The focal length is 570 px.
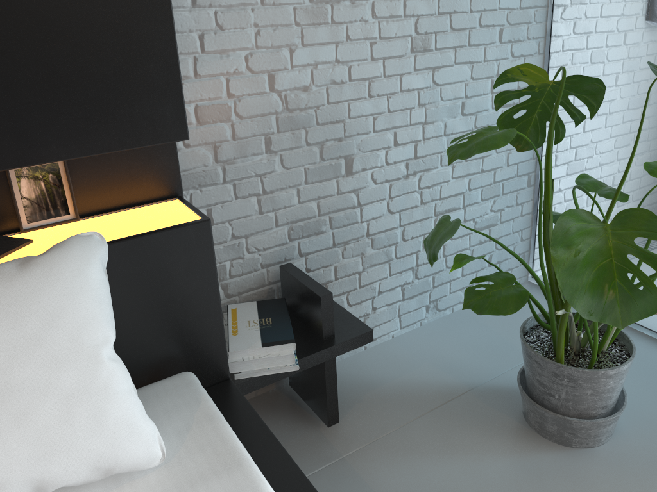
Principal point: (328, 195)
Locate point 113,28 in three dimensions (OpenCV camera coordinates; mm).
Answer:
(-453, -352, 1193)

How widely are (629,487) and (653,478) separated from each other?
0.08 m

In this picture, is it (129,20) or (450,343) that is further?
(450,343)

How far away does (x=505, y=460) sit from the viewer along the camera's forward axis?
157 centimetres

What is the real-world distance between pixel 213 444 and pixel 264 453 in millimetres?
155

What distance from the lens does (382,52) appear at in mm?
1808

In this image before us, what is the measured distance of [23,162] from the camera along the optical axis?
117 centimetres

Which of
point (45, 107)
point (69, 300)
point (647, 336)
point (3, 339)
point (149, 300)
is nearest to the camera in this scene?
point (3, 339)

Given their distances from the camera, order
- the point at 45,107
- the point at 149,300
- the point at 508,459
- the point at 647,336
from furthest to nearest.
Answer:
1. the point at 647,336
2. the point at 508,459
3. the point at 149,300
4. the point at 45,107

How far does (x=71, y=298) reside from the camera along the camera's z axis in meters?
1.01

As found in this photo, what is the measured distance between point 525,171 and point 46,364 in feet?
6.36

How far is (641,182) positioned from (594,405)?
2.84 ft

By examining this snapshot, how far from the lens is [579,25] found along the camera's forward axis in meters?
2.08

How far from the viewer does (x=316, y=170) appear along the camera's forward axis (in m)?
1.79

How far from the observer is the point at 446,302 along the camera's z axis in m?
2.29

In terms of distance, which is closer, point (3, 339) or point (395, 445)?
point (3, 339)

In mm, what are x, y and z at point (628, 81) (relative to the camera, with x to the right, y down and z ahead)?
(1044, -399, 1973)

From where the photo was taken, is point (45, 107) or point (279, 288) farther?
point (279, 288)

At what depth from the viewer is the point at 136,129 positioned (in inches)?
50.1

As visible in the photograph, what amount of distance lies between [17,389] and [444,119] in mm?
1557

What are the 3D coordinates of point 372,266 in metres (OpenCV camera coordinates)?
(0.16, 0.25, 2.02)

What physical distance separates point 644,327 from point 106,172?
6.40ft

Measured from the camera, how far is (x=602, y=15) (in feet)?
6.56
